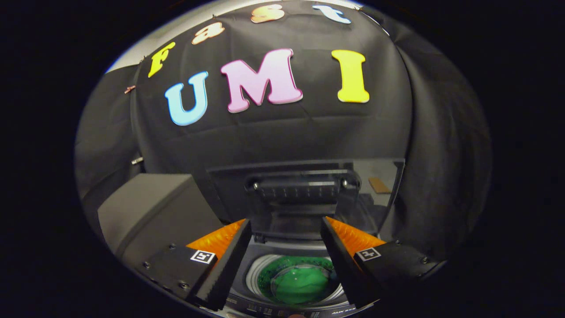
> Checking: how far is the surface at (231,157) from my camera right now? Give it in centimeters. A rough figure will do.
75 centimeters
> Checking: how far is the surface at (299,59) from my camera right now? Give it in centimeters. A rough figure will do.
49 centimeters
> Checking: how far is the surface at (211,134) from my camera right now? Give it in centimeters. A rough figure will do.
69 centimeters
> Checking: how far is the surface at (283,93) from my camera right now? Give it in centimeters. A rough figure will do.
58 centimeters
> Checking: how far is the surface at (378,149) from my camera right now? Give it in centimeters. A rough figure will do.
67 centimeters
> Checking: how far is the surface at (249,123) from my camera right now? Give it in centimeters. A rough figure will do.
66 centimeters
